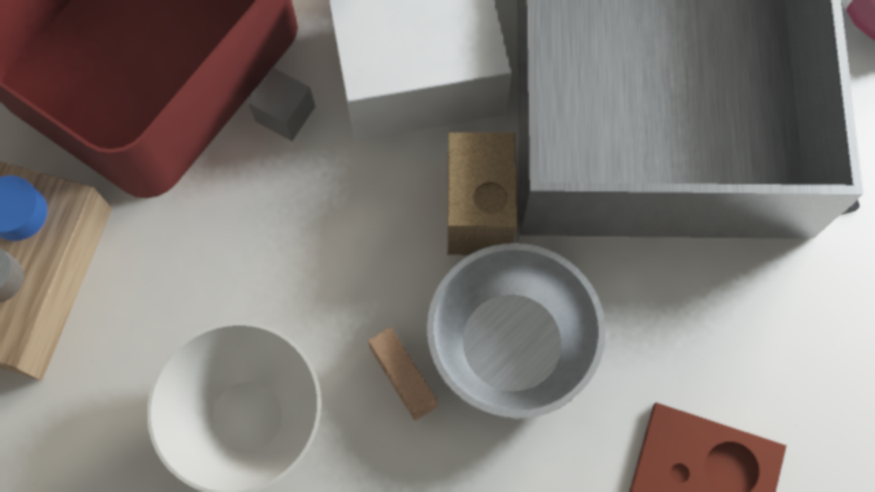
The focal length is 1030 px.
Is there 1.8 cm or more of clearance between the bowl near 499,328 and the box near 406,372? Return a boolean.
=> false
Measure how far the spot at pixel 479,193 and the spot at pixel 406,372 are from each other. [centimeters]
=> 12.6 cm
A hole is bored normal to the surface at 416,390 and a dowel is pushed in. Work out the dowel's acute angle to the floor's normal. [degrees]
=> 0 degrees
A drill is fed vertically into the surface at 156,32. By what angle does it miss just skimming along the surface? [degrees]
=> 90 degrees
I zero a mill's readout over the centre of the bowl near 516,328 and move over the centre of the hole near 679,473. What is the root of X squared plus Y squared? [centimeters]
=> 13.8 cm
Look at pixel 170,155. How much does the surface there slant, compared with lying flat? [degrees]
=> 90 degrees
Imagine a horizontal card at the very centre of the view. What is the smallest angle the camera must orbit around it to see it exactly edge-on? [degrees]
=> 72 degrees
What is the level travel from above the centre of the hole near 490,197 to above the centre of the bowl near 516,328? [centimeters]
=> 8.4 cm
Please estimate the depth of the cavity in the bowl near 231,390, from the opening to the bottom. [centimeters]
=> 4.4 cm
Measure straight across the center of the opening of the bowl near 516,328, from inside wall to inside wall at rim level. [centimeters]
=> 10.6 cm
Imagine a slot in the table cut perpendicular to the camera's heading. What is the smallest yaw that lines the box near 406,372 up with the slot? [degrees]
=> 58 degrees
